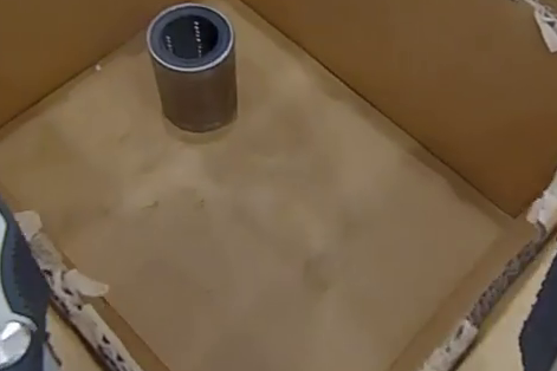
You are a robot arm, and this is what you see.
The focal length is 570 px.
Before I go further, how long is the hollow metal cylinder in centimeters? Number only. 8.1
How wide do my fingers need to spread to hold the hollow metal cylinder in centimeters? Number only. 4.7
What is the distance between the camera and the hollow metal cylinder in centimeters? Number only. 33.7
